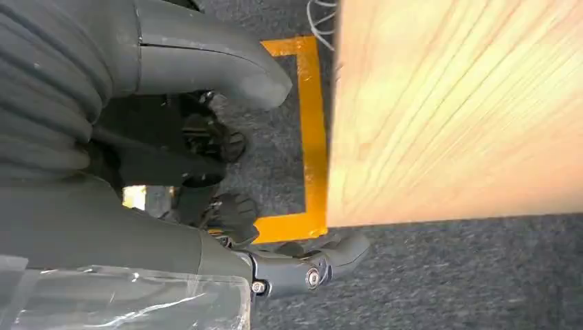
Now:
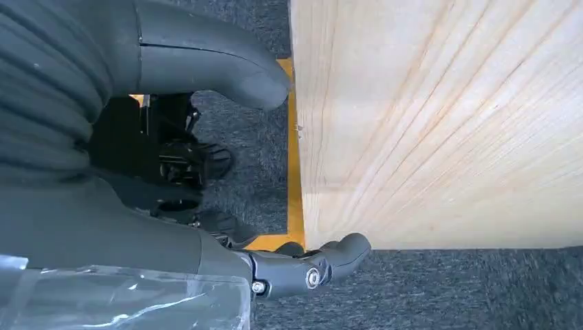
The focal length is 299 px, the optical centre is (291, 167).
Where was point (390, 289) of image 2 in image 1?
[413, 261]
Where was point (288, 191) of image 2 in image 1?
[304, 170]
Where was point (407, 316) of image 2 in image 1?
[431, 287]
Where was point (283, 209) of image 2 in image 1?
[300, 188]
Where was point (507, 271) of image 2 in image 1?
[532, 237]
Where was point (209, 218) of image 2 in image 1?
[227, 202]
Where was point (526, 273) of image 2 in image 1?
[552, 238]
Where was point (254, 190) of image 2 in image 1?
[270, 171]
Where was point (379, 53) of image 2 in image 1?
out of view
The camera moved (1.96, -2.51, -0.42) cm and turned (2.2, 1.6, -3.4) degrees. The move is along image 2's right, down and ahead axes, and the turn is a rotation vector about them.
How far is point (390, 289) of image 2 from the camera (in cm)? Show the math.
In image 1: (413, 261)
Lens distortion: small
With the camera's turn undone = (413, 261) rotated by (-2.2, -1.6, 3.4) degrees = (399, 280)
Disparity in x = 399 - 390 = 9 px, too small to triangulate
Depth ≈ 72.7 cm
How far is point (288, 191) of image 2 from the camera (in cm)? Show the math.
In image 1: (304, 170)
Lens distortion: small
With the camera's turn undone = (304, 170) rotated by (-2.2, -1.6, 3.4) degrees = (295, 182)
Disparity in y = 182 - 191 = -9 px, too small to triangulate
Depth ≈ 83.3 cm
